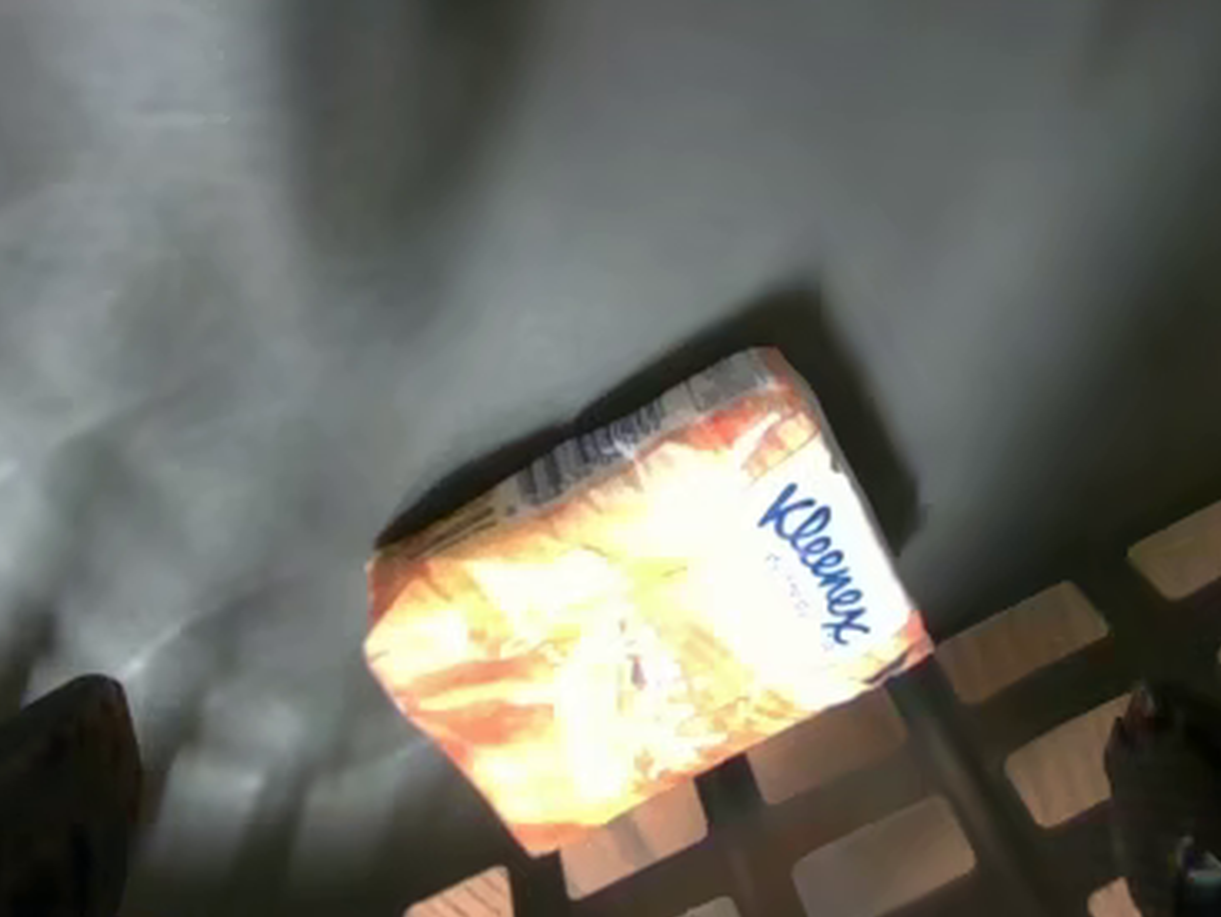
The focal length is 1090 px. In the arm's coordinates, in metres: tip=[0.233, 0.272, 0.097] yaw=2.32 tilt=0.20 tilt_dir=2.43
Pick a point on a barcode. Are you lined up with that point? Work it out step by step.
Barcode: pixel (612, 441)
Going straight down, the gripper lands at: (509, 360)
Error right in the picture: about 0.014 m
Error up in the picture: about -0.009 m
Picture right, in the arm's axes = (cos(yaw), sin(yaw)) = (cos(2.32), sin(2.32)) = (-0.681, 0.732)
Picture up, in the arm's axes = (-sin(yaw), cos(yaw)) = (-0.732, -0.681)
Move = error right * picture right + error up * picture up = 0.014 * (-0.681, 0.732) + (-0.009) * (-0.732, -0.681) = (-0.003, 0.016) m
New position = tip + move = (0.233, 0.272) + (-0.003, 0.016) = (0.230, 0.288) m
Length of the move = sqrt((-0.003)^2 + 0.016^2) = 0.016 m
Lined up (within 0.02 m)? 0.016 < 0.02, so yes
